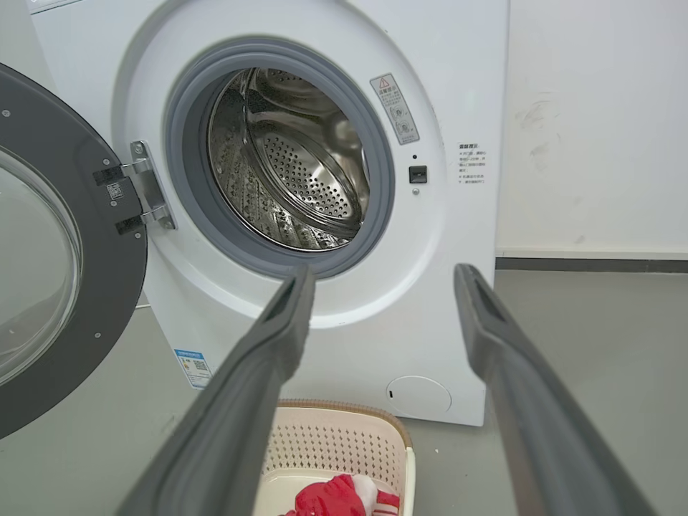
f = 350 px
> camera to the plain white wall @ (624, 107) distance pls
77.9 cm
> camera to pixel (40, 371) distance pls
48.4 cm
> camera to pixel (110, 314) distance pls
53.9 cm
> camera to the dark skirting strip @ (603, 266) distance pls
96.2 cm
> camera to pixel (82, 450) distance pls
74.9 cm
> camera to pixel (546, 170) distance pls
89.6 cm
